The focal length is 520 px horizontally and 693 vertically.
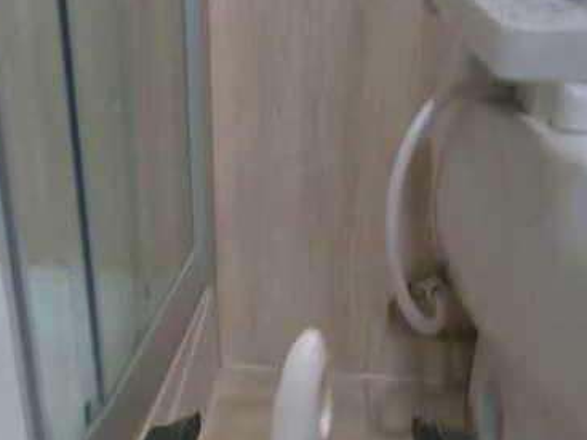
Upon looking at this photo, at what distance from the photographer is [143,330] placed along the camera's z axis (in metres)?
0.715

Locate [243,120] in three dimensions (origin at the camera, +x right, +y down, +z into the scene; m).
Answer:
(-0.077, -0.112, 0.801)

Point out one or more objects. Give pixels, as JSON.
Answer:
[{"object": "toilet brush", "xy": [301, 407]}]

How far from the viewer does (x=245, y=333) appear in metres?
0.846

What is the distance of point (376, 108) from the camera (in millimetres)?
790

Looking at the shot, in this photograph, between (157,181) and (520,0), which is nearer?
(520,0)

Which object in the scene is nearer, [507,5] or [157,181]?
[507,5]

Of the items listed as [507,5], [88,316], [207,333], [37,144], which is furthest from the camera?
[207,333]

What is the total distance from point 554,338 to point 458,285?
20.8 centimetres

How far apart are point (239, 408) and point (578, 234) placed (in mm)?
535

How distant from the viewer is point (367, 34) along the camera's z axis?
77.1 cm

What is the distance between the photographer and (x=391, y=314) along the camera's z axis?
0.854 metres

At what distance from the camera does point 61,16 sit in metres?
0.516

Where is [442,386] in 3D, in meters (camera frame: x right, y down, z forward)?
(0.254, 0.215, 0.879)

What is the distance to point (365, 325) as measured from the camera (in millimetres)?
855

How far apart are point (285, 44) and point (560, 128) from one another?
0.440 m

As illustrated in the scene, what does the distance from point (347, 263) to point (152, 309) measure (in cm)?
30.8

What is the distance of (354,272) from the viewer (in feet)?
2.748
